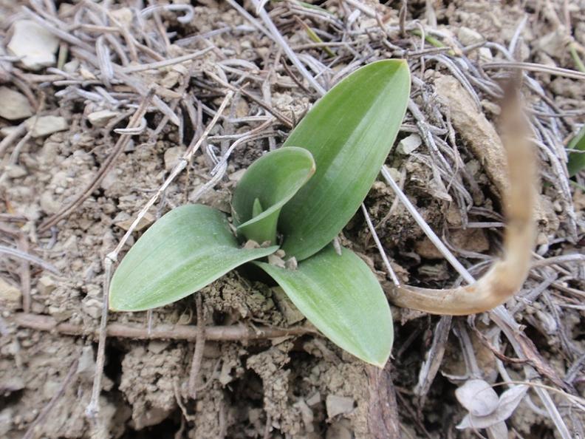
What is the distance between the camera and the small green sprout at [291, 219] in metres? 0.198 meters.
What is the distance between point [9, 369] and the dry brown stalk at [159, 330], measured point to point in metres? 0.044 meters.
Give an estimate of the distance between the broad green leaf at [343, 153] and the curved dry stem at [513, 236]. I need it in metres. 0.068 meters.
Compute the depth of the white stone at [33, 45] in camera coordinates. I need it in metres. 0.223 meters.
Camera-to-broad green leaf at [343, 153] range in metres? 0.188 meters.
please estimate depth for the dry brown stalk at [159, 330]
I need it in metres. 0.192 meters.
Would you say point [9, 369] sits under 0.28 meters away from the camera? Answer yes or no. Yes.
